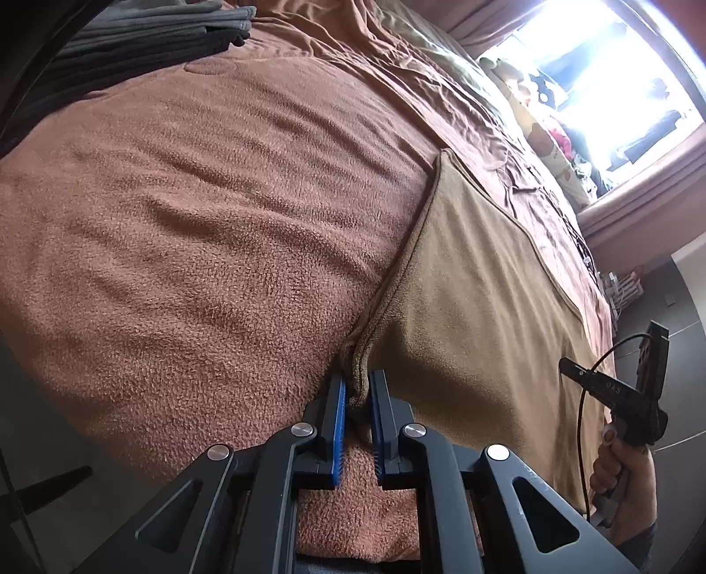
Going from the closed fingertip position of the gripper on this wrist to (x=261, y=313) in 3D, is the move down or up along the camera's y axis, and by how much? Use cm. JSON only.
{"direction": "up", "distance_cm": 3.2}

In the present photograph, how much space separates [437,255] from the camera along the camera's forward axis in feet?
0.581

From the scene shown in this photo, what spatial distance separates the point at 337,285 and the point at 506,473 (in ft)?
0.364

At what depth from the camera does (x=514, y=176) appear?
0.489 metres

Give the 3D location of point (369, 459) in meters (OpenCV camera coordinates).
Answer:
(0.007, 0.068, 0.107)

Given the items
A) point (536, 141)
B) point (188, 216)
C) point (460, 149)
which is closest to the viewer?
point (188, 216)

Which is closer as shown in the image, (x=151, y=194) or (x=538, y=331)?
(x=151, y=194)

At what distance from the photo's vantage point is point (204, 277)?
101mm

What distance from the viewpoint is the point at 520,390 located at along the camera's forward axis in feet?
0.599

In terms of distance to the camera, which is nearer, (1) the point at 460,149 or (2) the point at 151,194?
(2) the point at 151,194

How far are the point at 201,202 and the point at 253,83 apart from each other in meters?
0.164

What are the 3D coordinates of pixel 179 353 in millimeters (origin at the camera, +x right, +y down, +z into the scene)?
(-64, 18, 85)

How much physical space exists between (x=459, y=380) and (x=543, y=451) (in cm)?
16.4

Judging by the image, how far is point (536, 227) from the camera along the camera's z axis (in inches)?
17.75

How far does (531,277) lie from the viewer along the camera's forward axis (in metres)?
0.282

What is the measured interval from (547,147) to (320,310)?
72.23 inches

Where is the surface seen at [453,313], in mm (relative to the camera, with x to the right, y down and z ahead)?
(61, 5, 159)

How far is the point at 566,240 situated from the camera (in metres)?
0.572

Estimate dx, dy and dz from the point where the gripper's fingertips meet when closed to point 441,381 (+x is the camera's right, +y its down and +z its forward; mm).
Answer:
(46, 5, 3)

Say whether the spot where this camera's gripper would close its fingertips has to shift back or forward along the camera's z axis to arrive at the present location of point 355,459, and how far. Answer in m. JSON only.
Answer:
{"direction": "back", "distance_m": 0.026}

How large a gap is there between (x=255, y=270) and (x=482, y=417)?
153 mm

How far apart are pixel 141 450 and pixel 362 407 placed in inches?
3.57

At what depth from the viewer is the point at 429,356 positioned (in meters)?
0.133

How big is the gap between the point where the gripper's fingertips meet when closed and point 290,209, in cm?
9.4

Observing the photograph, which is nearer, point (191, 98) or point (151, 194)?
point (151, 194)

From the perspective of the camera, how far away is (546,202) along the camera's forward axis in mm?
574

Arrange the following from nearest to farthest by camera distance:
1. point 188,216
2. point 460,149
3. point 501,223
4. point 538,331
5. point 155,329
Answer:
point 155,329 → point 188,216 → point 538,331 → point 501,223 → point 460,149
